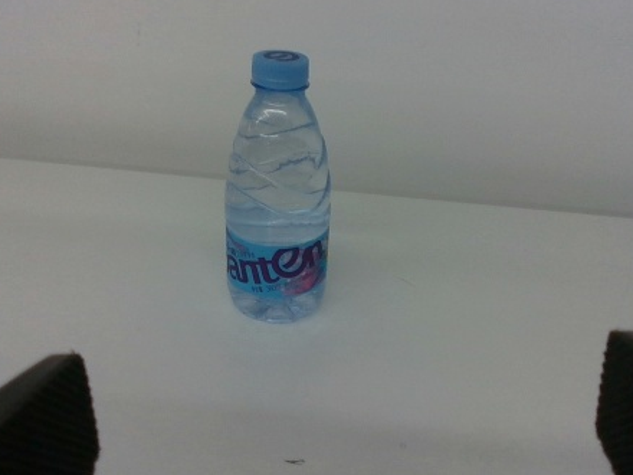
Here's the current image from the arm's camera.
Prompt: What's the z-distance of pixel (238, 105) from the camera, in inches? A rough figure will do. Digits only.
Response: 24

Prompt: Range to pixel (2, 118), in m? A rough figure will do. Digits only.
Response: 0.63

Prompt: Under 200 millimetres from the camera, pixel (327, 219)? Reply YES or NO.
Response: NO.

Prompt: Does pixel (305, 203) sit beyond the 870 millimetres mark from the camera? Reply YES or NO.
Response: NO.

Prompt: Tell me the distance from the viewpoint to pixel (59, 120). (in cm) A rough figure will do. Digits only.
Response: 63

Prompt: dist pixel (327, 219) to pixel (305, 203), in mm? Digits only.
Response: 32

